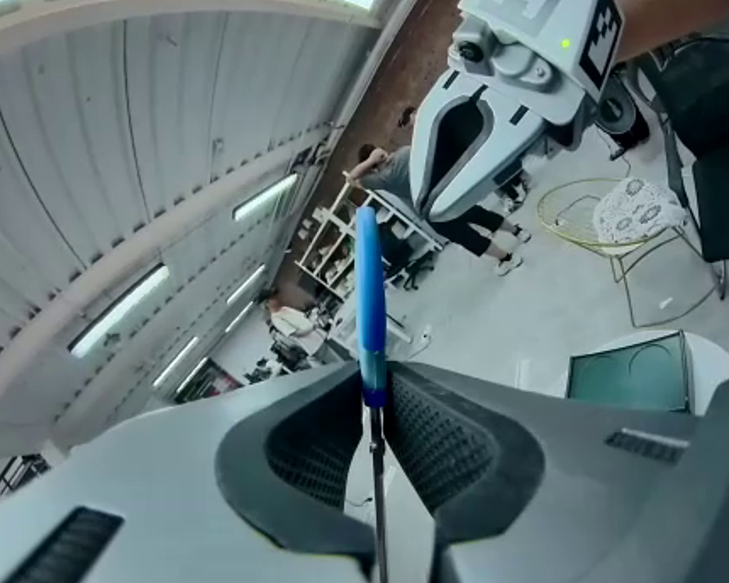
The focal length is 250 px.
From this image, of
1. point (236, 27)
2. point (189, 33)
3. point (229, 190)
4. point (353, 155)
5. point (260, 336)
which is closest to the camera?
point (189, 33)

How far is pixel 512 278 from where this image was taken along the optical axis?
7.165 ft

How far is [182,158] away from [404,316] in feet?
11.42

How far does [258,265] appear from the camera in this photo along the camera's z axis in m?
5.35

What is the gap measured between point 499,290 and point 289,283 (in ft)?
14.90

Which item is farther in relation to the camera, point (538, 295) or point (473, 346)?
point (473, 346)

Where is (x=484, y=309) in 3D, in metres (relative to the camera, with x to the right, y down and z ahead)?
(1.125, 0.195, 2.326)

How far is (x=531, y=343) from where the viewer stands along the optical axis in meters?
1.60

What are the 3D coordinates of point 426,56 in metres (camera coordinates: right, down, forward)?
(0.892, -3.289, 2.637)

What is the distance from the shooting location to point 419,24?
2.32 meters

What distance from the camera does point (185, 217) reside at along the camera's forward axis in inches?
91.31

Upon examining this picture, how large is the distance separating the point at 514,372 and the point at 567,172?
227.5cm

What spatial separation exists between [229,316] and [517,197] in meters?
5.81

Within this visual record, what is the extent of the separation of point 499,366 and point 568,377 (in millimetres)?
1403

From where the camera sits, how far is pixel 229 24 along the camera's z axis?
1.13 meters

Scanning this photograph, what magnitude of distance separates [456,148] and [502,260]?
8.595 feet

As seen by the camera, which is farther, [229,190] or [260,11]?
[229,190]

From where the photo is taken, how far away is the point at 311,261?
17.582 feet

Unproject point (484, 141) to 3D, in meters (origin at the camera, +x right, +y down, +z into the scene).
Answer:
(0.077, -0.093, 0.135)

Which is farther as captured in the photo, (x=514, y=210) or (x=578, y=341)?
(x=514, y=210)

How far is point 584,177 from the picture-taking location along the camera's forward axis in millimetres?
1865

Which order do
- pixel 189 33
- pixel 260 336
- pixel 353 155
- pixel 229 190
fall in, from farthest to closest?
pixel 260 336 > pixel 353 155 > pixel 229 190 > pixel 189 33

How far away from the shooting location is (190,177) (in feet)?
7.29
